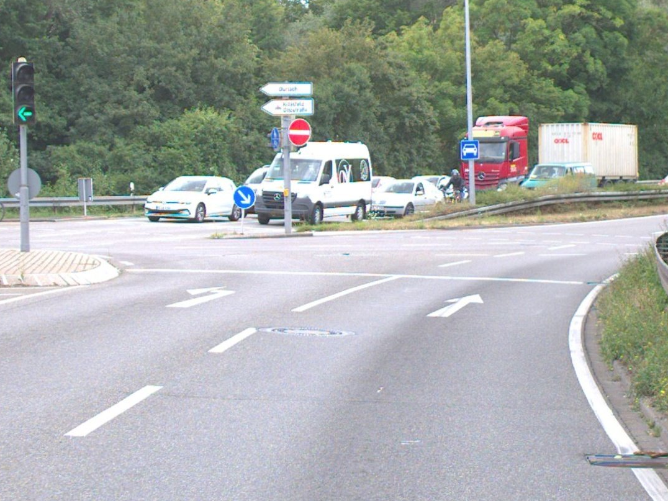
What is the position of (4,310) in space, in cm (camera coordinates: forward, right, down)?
(2461, -381, 68)

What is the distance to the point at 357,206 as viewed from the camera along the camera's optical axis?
6828 cm

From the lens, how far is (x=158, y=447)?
474 inches

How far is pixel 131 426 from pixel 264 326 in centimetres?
948

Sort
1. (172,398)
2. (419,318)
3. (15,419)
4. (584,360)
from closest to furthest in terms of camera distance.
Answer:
(15,419) → (172,398) → (584,360) → (419,318)

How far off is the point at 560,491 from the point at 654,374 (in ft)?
20.1

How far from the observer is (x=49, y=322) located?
74.4 ft

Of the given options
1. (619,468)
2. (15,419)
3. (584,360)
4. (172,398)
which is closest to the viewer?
(619,468)

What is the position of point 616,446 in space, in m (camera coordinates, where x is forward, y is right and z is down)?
(12.78, 1.69, 1.16)

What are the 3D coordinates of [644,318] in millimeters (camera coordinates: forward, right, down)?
(21150, 3081, 669)

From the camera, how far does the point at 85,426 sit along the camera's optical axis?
42.3ft

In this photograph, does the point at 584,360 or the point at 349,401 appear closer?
the point at 349,401

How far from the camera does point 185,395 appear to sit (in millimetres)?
14995

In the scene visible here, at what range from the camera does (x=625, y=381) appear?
17332mm

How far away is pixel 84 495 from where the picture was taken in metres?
10.1

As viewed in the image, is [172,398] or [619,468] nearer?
[619,468]

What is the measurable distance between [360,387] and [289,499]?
232 inches

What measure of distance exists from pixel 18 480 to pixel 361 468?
1.88m

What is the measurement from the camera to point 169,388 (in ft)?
50.6

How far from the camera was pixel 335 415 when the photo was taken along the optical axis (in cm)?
1402

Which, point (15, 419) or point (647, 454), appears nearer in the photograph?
point (647, 454)

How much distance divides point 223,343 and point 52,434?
7.51m

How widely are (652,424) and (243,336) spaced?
290 inches
